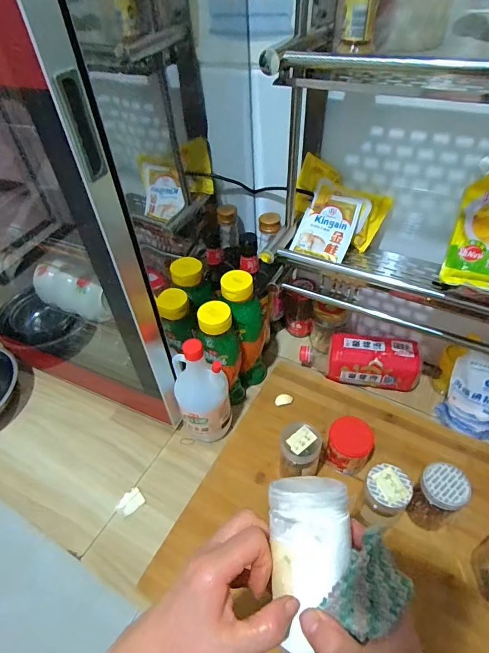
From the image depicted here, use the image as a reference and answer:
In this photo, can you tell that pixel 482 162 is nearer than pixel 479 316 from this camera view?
Yes

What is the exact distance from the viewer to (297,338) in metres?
0.846

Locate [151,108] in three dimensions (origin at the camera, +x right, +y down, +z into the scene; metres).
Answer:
(-0.161, -0.378, 0.659)

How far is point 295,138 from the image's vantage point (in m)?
0.530

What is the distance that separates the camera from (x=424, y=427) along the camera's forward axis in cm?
66.8

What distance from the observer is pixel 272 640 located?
22.9cm

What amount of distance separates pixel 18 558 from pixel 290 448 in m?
1.526

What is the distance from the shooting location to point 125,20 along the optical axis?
0.545 meters

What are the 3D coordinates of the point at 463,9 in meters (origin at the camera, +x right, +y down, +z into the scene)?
(0.245, -0.354, 0.423)

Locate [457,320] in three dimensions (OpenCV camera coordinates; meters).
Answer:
(0.376, -0.011, 0.671)

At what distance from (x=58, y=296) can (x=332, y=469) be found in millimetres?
598

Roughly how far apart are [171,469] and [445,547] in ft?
1.425

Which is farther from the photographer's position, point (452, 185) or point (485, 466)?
point (485, 466)

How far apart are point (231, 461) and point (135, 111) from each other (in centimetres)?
61.5

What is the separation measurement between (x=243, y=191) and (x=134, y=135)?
0.695 ft

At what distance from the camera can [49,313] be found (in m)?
0.938

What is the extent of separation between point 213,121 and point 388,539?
71.4 centimetres

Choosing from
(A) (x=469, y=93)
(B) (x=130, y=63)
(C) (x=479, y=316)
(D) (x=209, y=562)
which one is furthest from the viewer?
(C) (x=479, y=316)

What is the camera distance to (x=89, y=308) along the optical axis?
0.746 m

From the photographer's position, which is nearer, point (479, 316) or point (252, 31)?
point (252, 31)

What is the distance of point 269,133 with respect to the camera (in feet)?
2.124

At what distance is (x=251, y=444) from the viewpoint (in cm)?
66.7

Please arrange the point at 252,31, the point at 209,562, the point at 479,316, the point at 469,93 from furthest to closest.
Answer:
the point at 479,316 > the point at 252,31 > the point at 469,93 > the point at 209,562
